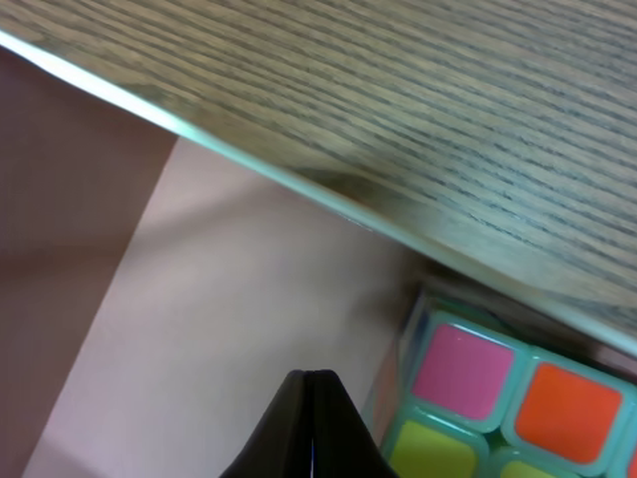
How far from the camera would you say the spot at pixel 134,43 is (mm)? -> 155 millimeters
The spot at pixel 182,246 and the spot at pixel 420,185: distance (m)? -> 0.084 meters
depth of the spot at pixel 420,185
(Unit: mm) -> 140 millimeters
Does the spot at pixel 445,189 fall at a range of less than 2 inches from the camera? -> no
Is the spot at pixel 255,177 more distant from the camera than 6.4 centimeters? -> yes
